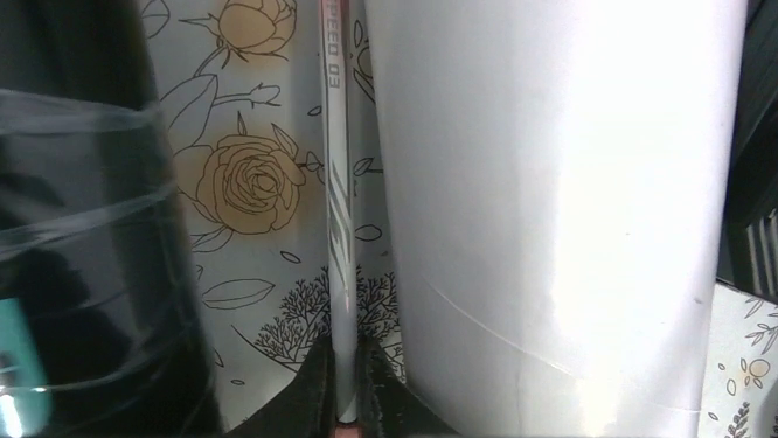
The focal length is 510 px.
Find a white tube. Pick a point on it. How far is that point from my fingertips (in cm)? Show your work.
Where the fingertips would meet: at (347, 348), depth ≈ 14.9 cm
White tube: at (557, 102), depth ≈ 7.5 cm
Forward = object depth − fingertip depth = 7.5 − 14.9 = -7.4 cm
Right of the fingertips ≈ 3.2 cm
Down from the fingertips ≈ -4.6 cm
Distance = √(forward² + right² + down²) = √((-7.4)² + 3.2² + (-4.6)²) = 9.3 cm
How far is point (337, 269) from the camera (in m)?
0.129
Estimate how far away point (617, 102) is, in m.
0.075
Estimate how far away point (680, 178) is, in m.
0.082
